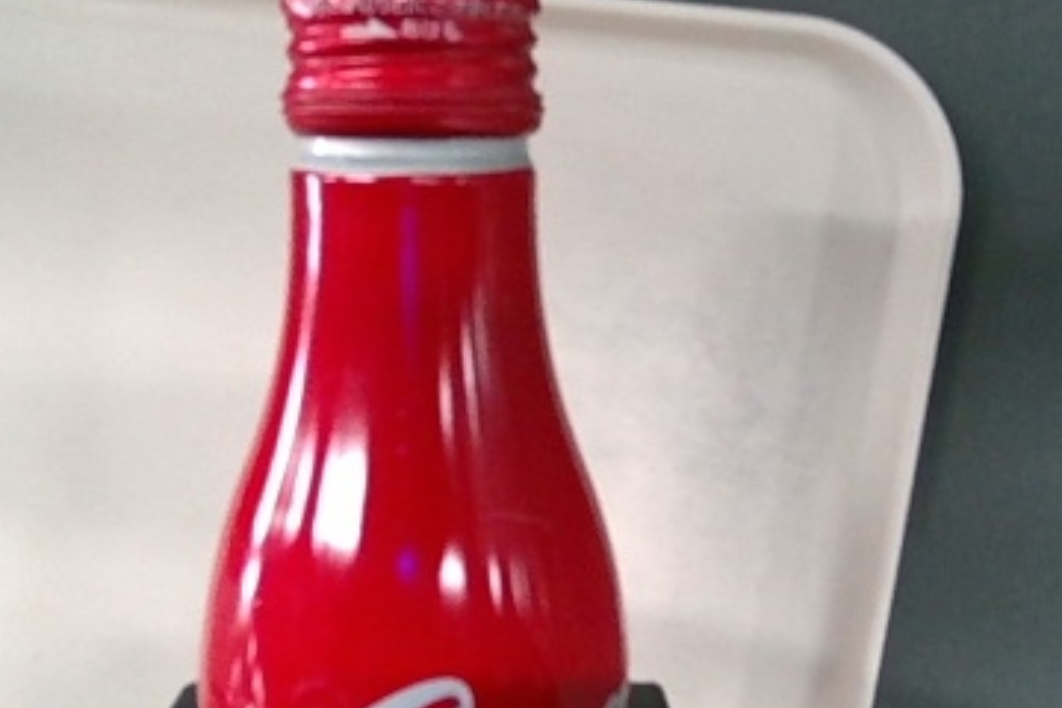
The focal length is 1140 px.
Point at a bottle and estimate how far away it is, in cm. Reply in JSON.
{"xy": [411, 694], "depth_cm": 10.2}
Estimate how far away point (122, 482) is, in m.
0.271
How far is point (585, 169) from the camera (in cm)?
24.7
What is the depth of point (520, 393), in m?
0.107
